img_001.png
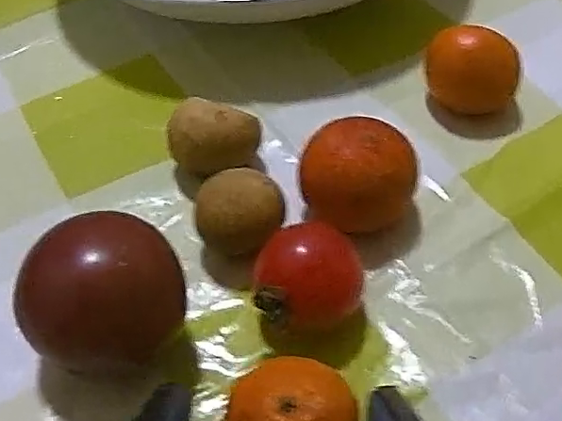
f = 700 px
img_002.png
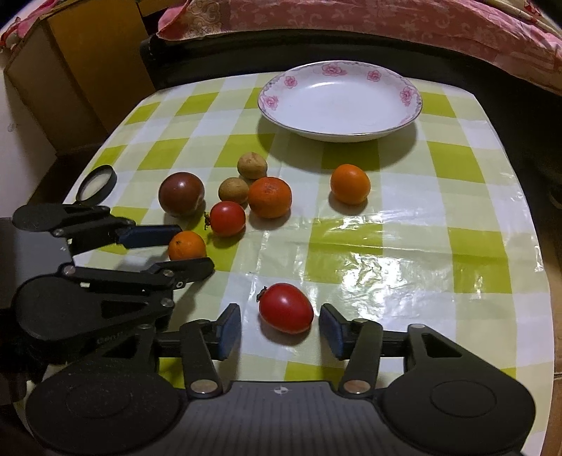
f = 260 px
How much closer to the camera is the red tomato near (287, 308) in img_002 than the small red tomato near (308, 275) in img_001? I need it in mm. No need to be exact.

37mm

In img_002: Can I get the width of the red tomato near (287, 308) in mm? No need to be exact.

About 35mm

